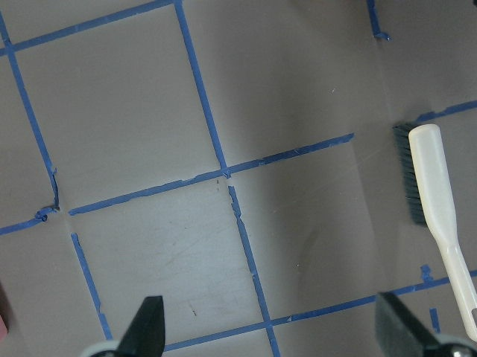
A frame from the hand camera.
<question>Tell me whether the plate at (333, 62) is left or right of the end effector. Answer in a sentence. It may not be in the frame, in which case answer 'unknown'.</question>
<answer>unknown</answer>
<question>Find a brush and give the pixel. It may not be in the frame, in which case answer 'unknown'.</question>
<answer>(440, 216)</answer>
